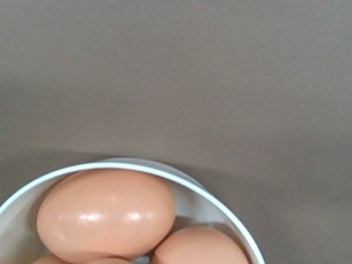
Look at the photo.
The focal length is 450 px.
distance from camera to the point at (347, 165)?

~202mm

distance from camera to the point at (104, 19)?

~190mm

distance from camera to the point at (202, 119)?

~199mm

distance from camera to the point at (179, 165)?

~204mm

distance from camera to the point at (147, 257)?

~192mm

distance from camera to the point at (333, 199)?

~206mm

